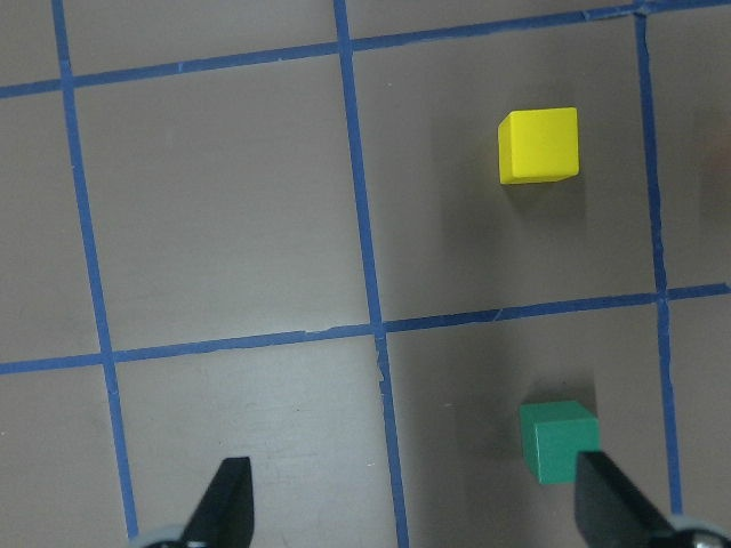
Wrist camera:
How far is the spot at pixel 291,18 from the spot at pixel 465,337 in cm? My estimate is 30.5 cm.
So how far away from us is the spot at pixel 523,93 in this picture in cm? Close to 43.9 cm.
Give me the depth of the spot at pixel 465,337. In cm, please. Roughly 45.4 cm.
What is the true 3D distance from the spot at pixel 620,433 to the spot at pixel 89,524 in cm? Close to 47.8 cm.
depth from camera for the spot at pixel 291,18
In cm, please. Roughly 44.1 cm from the viewpoint.
